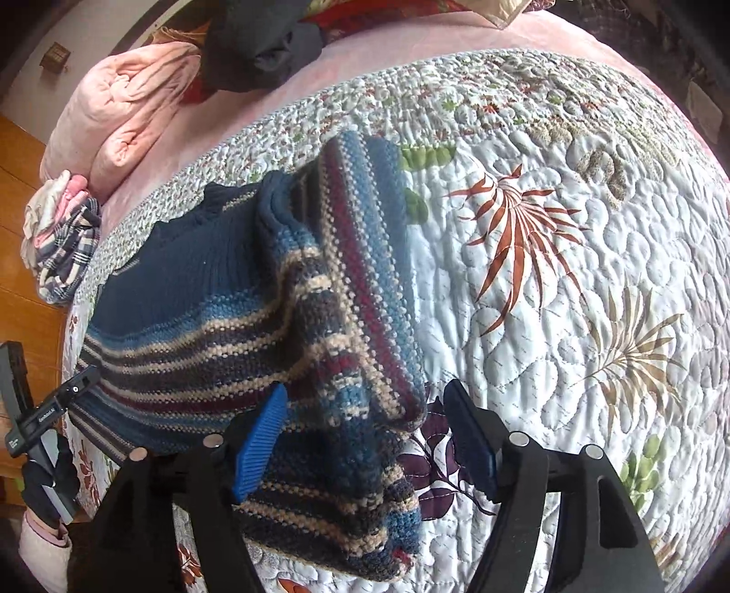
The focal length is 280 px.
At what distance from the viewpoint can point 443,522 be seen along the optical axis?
0.117m

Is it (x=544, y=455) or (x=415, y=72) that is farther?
(x=415, y=72)

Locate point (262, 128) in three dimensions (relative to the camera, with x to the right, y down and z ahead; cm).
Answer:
(-12.8, -22.7, 27.8)

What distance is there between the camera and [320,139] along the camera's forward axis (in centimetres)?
22.6

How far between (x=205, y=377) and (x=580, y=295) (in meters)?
0.235

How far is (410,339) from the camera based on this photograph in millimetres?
130

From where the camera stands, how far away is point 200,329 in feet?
0.554

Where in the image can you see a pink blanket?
(118,118)

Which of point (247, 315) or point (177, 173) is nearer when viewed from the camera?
point (247, 315)

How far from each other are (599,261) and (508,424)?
0.356ft

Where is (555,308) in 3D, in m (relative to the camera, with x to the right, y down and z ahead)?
(0.103, -0.001, 0.126)

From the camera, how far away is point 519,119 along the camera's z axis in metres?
0.156

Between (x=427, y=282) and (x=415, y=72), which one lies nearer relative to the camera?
(x=427, y=282)

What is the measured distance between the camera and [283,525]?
0.368 feet

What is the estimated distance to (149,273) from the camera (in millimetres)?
226

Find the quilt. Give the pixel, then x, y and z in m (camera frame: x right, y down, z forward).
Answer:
[570, 273], at (0.116, -0.021, 0.126)

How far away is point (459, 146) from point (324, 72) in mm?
270

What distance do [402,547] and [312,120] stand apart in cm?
35.7

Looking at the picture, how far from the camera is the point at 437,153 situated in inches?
6.90
